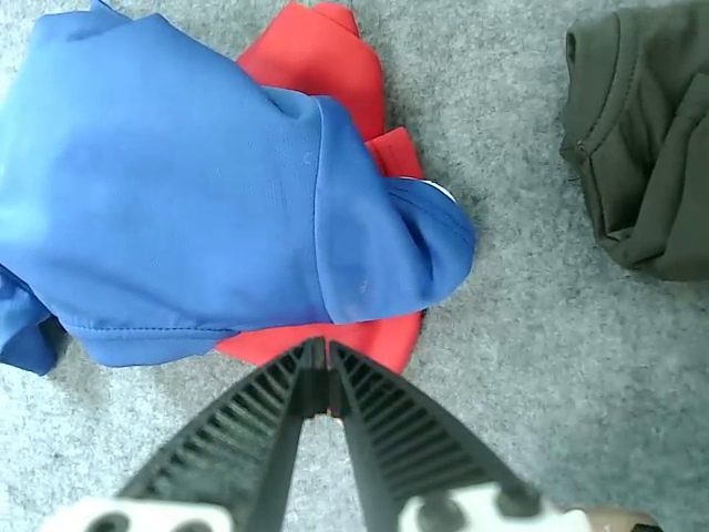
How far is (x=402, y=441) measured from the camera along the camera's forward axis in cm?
9.3

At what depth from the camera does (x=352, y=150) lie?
19.9cm

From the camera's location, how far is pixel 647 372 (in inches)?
9.30

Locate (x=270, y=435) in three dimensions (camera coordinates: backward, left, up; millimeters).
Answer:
(-94, 15, -32)

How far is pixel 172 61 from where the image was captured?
0.679 ft

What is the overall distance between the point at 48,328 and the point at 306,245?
0.218 meters

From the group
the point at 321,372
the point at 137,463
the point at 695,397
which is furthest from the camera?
the point at 137,463

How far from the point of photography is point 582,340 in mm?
243

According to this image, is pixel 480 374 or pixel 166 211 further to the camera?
pixel 480 374

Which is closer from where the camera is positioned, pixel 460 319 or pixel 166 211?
pixel 166 211

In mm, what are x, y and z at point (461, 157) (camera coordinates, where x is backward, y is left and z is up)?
(-258, -56, 56)

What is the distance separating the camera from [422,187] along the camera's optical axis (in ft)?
0.750

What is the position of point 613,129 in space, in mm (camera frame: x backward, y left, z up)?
(-217, -113, 60)

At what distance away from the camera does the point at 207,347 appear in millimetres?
255

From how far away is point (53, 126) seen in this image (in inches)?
8.50

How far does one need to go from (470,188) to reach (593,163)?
5.7cm

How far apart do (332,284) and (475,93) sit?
125mm

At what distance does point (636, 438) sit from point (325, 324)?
0.516 feet

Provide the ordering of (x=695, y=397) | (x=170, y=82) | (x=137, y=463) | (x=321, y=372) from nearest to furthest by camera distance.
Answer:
1. (x=321, y=372)
2. (x=170, y=82)
3. (x=695, y=397)
4. (x=137, y=463)

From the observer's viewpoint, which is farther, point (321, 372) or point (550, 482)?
point (550, 482)

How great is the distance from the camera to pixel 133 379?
0.309 m

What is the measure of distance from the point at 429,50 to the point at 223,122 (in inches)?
4.92

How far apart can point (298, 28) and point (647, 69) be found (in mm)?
154
